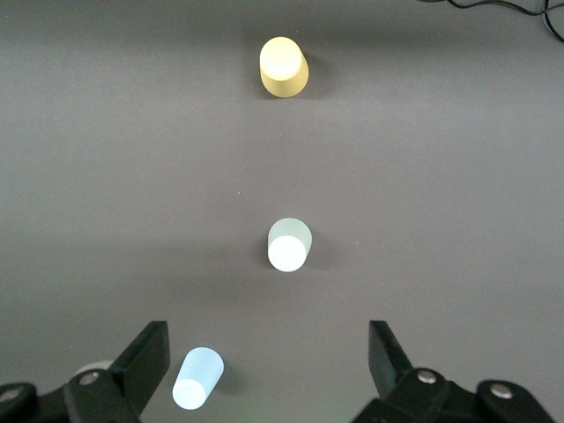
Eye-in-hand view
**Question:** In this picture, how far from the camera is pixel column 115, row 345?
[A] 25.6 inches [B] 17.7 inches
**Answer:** A

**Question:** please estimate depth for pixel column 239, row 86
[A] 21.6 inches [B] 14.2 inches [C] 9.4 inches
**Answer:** A

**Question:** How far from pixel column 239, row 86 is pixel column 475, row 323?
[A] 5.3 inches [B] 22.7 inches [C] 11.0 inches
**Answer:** B

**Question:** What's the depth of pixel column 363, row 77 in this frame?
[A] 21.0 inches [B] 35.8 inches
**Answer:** A

